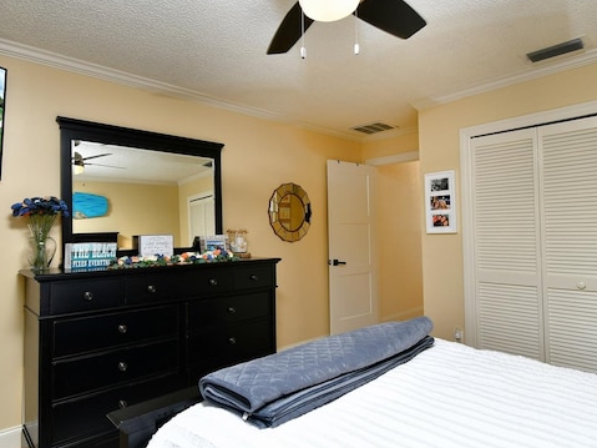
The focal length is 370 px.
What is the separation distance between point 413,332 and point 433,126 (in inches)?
97.7

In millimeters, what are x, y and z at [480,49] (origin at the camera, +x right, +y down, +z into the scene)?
(1251, -1215, 2678)

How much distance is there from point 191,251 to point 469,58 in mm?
2615

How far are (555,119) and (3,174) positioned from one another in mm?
3947

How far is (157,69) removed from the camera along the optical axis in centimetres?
266

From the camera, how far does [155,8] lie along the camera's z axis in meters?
1.96

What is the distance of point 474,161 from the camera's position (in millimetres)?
3372

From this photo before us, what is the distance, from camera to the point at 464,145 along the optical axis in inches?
135

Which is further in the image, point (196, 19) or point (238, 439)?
point (196, 19)

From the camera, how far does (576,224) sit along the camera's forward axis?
289cm

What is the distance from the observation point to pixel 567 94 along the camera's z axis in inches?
116

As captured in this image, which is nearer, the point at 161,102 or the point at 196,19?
the point at 196,19

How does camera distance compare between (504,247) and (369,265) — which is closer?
(504,247)

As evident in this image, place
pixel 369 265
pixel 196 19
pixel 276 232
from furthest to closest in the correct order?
pixel 369 265
pixel 276 232
pixel 196 19

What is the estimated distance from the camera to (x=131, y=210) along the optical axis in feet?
9.02

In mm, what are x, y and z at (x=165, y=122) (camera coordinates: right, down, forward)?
(-1134, -853, 3013)

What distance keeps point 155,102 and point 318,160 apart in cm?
201

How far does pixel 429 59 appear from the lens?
9.12ft

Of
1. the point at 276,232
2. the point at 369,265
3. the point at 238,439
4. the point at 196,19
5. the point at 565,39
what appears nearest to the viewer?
the point at 238,439

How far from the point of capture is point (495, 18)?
7.52ft

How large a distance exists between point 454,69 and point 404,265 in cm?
304

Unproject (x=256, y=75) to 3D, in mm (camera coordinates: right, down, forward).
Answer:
(-344, -1169, 2873)

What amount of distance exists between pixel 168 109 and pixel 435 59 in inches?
83.9
